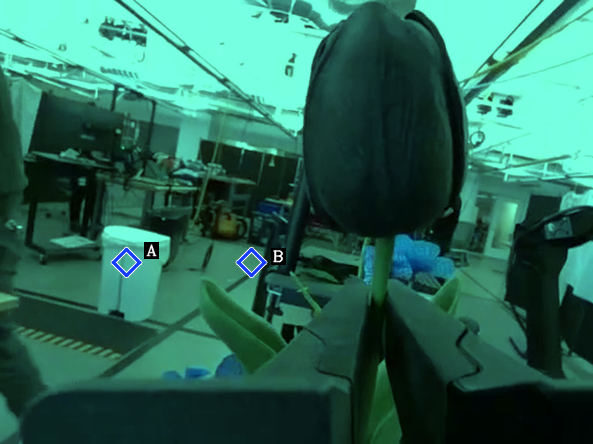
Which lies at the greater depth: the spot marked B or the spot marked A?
The spot marked B.

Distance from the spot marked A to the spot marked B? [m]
Approx. 2.16 m.

